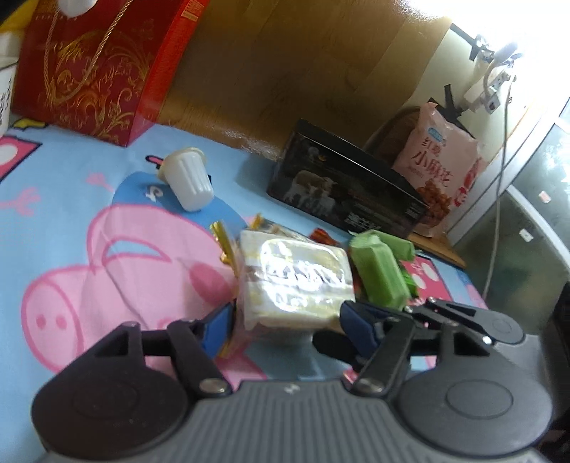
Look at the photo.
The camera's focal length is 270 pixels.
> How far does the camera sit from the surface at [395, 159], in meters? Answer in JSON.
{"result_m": 0.465}
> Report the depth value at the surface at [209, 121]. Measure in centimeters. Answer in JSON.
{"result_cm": 34.3}
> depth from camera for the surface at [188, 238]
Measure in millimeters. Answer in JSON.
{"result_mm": 202}
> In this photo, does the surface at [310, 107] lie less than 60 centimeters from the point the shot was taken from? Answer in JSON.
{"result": true}
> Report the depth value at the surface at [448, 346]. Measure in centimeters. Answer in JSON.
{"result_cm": 7.4}
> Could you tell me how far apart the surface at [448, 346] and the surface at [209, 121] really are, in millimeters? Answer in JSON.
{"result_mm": 383}
